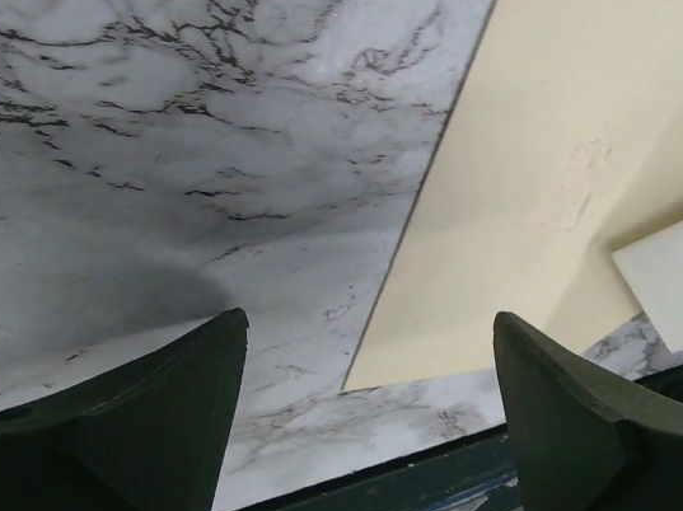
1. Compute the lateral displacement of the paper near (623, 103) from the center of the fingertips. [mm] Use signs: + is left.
-94
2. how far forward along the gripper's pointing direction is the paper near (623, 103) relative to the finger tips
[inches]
3.3
